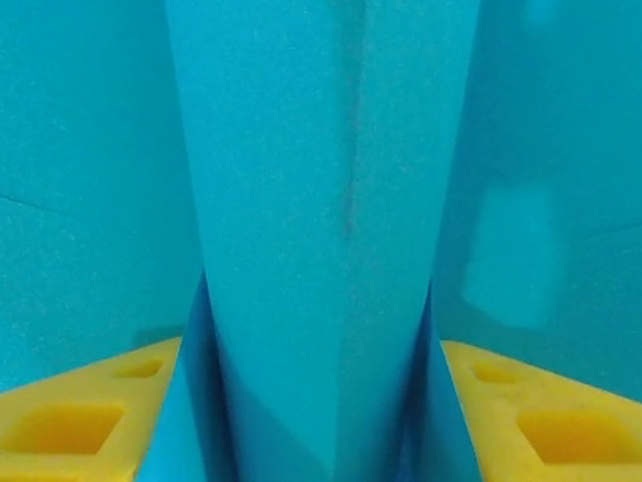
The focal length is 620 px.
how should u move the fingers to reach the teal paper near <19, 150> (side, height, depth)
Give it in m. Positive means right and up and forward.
-0.045, 0.032, 0.013
